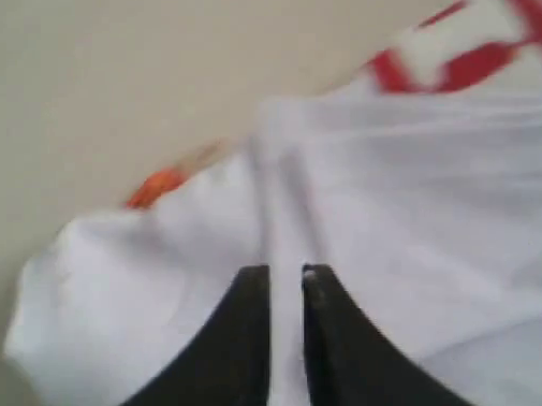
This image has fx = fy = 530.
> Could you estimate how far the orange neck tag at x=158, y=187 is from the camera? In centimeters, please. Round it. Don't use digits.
Twenty-six centimetres.
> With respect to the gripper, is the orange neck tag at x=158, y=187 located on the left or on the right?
Left.
